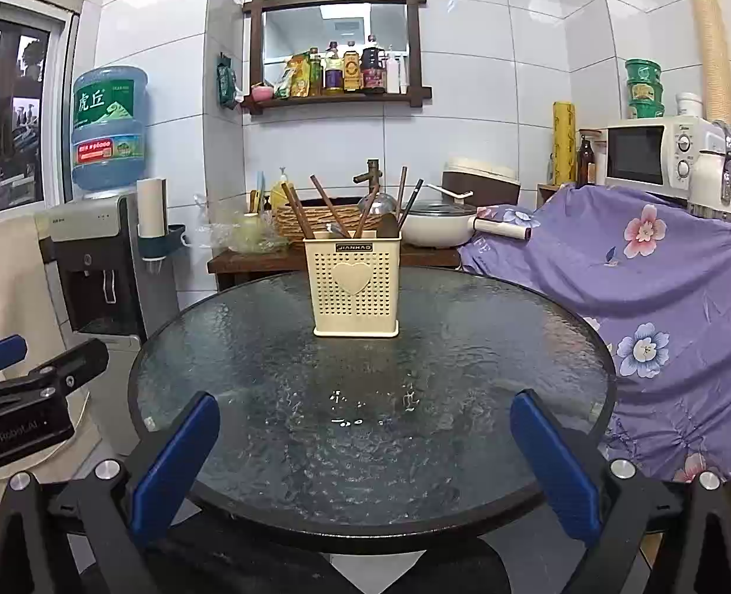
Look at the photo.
how far away is the point at (303,39) from the camera in this shot

49.0 inches

Estimate, in the real 3D scene, the distance from the point at (53,294) to the point at (440,307).

45.9 inches

From the viewpoint of this shot, is the point at (551,18) under 20 inches away?

no

Given the point at (241,330) and the point at (53,294), return the one farther from the camera.

the point at (53,294)

I need to know: is the point at (424,246) nearer the camera than the point at (440,307) is?

no

Estimate how far the point at (551,18) lies from the point at (175,299) in the physical scene.

81.3 inches

camera to the point at (175,299) distance pls

46.1 inches

